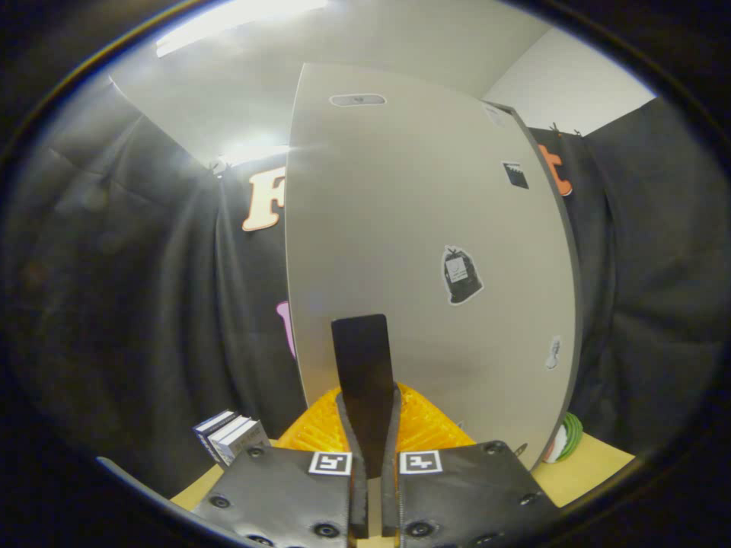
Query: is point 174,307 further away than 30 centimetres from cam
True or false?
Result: True.
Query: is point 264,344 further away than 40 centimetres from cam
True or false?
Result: True.
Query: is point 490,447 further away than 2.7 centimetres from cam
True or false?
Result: True.
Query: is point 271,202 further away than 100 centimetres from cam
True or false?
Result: False.
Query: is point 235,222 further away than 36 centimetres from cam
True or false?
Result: True.
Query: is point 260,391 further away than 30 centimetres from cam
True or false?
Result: True.
